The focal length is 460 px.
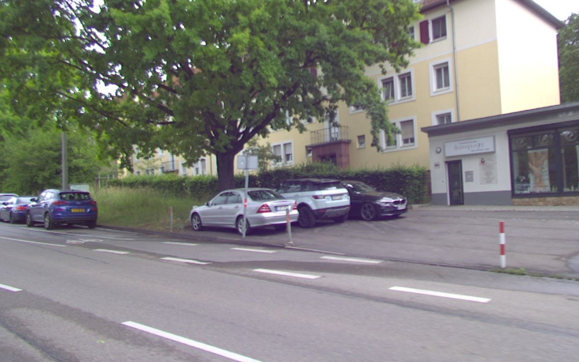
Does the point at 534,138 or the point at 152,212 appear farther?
the point at 152,212

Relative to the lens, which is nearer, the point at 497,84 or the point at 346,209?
the point at 346,209

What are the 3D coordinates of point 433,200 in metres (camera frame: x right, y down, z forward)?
(7.18, 0.94, 22.29)

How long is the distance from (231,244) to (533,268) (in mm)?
8295

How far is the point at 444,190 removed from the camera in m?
21.9

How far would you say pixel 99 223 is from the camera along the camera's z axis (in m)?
22.2

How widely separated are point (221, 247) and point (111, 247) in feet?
11.2

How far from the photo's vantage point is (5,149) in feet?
140

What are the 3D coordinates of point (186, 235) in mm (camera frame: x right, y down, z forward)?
(-3497, 1812, 16130)

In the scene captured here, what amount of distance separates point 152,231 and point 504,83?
18448 millimetres

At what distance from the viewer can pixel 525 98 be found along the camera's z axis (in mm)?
24516

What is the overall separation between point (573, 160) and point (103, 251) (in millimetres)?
21323

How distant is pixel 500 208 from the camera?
19.6 m

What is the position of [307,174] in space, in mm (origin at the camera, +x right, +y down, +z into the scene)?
(1144, -373, 27583)

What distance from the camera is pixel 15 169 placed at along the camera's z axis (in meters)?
36.2

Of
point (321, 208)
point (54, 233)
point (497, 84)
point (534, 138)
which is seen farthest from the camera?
point (497, 84)

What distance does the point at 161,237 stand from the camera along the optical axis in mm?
16535

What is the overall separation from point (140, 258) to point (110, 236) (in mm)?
6936

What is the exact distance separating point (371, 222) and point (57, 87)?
56.5ft

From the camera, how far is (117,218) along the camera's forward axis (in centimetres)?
2311

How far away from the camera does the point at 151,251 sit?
1259 cm

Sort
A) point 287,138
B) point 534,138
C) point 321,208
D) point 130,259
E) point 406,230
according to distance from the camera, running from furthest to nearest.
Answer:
point 287,138 > point 534,138 > point 321,208 > point 406,230 > point 130,259

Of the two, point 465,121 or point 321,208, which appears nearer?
point 321,208
